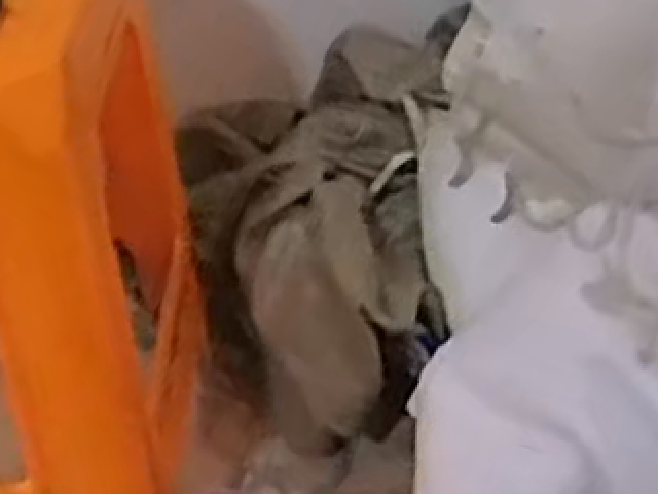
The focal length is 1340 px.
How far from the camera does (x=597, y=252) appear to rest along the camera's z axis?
3.694 feet

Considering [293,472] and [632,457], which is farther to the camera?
[293,472]

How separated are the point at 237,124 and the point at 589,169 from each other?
332 millimetres

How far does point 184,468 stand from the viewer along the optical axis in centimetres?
118.7

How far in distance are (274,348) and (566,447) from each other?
0.877 feet

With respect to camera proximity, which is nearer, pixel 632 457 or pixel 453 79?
pixel 632 457

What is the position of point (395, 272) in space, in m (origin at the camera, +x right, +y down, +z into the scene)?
(0.058, 0.023, 1.203)

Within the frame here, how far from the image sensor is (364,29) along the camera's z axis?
1.378m

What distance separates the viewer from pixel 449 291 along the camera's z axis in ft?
3.754

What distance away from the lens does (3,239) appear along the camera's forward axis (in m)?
0.820

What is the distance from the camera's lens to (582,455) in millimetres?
1007

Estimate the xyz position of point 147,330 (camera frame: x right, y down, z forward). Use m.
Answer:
(-0.179, 0.082, 1.311)

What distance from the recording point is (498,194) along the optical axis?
48.54 inches

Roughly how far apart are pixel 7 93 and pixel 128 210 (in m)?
0.424

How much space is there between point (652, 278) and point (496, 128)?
10.11 inches

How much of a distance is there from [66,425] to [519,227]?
454 mm

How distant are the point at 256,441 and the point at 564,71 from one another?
0.418 metres

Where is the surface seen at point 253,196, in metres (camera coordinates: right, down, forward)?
(-0.072, -0.048, 1.290)

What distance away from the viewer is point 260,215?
4.264ft

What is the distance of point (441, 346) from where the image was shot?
114.9 centimetres
